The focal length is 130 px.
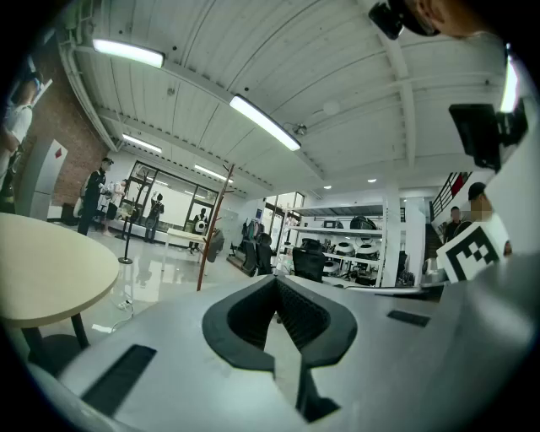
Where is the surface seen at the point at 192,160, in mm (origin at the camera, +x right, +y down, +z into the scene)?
(-2510, -1729, 3478)

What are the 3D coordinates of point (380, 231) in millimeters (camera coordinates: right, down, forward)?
(1534, 237, 1466)

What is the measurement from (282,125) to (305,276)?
2.25 meters

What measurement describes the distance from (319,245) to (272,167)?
8.137ft

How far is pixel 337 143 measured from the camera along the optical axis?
1.90 metres

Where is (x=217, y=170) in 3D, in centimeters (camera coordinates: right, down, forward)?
(-171.9, -142.2, 370.4)

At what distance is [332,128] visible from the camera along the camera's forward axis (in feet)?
5.33

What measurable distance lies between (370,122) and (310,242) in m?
1.88

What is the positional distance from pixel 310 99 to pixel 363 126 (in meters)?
0.86

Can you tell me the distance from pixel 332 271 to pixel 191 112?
3.69 meters

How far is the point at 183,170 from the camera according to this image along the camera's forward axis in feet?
13.20

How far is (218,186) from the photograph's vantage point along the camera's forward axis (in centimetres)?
491.8

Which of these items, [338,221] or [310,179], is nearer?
[338,221]

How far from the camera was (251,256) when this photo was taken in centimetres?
219.6

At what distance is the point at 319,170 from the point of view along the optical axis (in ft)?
8.96

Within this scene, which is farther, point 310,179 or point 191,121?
point 310,179

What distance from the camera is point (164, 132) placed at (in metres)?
2.16

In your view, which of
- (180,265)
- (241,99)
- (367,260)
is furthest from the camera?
(180,265)

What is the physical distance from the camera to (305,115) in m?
1.53

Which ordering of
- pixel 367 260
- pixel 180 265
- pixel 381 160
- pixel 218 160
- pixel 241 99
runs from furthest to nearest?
pixel 218 160
pixel 180 265
pixel 381 160
pixel 367 260
pixel 241 99

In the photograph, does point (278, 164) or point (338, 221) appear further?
point (278, 164)

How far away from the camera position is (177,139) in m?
2.39

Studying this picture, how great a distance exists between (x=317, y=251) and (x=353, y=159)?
6.712 ft
